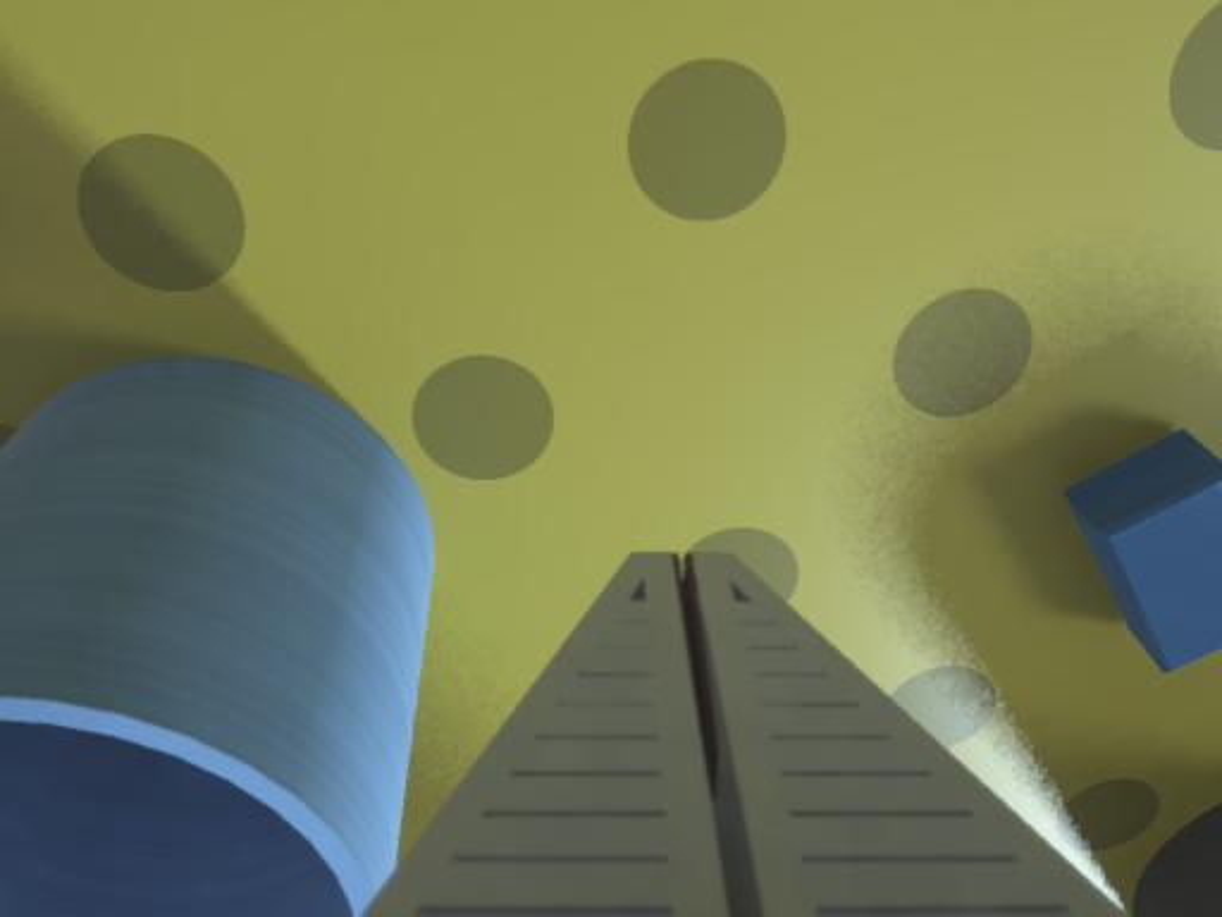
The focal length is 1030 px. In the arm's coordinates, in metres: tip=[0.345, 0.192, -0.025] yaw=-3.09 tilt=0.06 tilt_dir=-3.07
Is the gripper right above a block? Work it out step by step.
Block: pixel (1161, 545)
Going straight down, the gripper lands at: (631, 351)
Offset right in the picture ≈ 0.091 m
Offset up in the picture ≈ -0.031 m
Picture right, in the arm's axes = (cos(yaw), sin(yaw)) = (cos(-3.09), sin(-3.09)) = (-0.999, -0.052)
Picture up, in the arm's axes = (-sin(yaw), cos(yaw)) = (0.052, -0.999)
Move = offset right * picture right + offset up * picture up = 0.091 * (-0.999, -0.052) + (-0.031) * (0.052, -0.999) = (-0.093, 0.026) m
Goal = tip + move = (0.345, 0.192) + (-0.093, 0.026) = (0.252, 0.218) m
Distance to move = sqrt((-0.093)^2 + 0.026^2) = 0.097 m
Lined up (within 0.02 m)? 0.097 >= 0.02, so no
